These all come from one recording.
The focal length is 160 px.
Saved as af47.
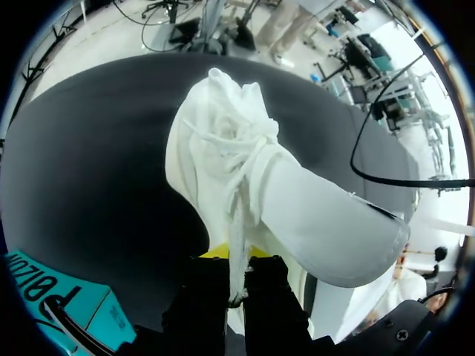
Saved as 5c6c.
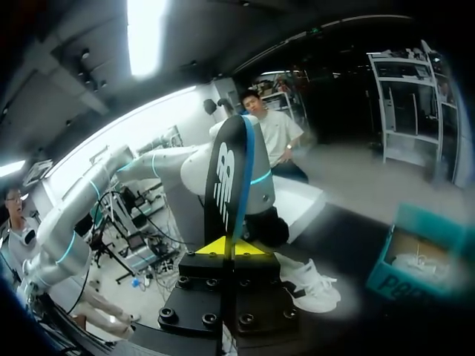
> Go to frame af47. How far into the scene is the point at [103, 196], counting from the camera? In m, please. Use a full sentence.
The point at [103, 196] sits 0.153 meters from the camera.
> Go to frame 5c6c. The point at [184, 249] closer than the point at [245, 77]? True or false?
True.
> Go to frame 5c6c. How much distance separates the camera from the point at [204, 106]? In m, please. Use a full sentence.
Seen from the camera, the point at [204, 106] lies at a depth of 4.447 meters.
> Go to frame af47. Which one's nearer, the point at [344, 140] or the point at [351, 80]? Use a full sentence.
Between the point at [344, 140] and the point at [351, 80], the one more in the foreground is the point at [344, 140].
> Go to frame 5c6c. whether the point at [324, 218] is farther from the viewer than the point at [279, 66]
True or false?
False.
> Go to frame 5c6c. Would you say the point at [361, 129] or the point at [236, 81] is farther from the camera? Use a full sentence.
As for the point at [361, 129] and the point at [236, 81], the farther away is the point at [236, 81].
